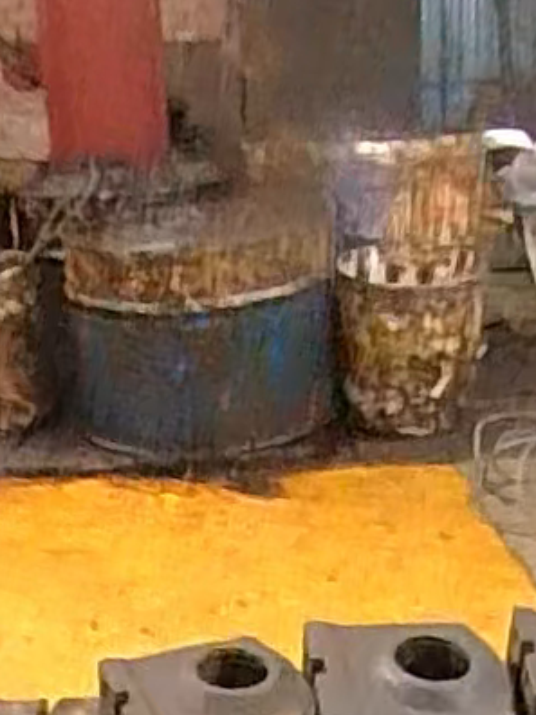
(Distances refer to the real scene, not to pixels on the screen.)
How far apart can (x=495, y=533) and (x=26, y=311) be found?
1103mm

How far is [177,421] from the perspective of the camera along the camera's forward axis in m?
2.508

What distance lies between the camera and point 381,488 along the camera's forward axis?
7.690ft

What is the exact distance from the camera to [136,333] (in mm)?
2415

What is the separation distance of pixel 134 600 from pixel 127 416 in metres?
0.667

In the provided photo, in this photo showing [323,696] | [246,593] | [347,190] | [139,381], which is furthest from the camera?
[347,190]

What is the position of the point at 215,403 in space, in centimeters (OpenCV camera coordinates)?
(-11.2, 9.8, 247.2)

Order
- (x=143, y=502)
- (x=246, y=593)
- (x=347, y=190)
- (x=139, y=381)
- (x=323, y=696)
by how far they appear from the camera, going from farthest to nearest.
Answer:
(x=347, y=190) → (x=139, y=381) → (x=143, y=502) → (x=246, y=593) → (x=323, y=696)

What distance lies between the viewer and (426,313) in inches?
96.87

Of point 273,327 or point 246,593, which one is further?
point 273,327

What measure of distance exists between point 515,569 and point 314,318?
70.7 cm

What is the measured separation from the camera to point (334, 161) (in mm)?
2789

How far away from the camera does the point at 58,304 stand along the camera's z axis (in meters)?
2.472

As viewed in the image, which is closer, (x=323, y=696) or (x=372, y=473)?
(x=323, y=696)

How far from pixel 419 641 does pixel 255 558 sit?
2.944 ft

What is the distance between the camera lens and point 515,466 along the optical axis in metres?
2.338

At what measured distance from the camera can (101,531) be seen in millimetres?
2150

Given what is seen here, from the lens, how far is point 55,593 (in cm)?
196.7

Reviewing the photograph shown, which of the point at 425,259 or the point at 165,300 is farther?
the point at 425,259

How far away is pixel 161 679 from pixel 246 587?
2.563ft

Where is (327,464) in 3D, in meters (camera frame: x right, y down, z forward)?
(0.129, 0.236, 2.560)

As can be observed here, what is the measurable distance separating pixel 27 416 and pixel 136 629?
0.953 m

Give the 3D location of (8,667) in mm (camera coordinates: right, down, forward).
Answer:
(-406, 485, 1775)
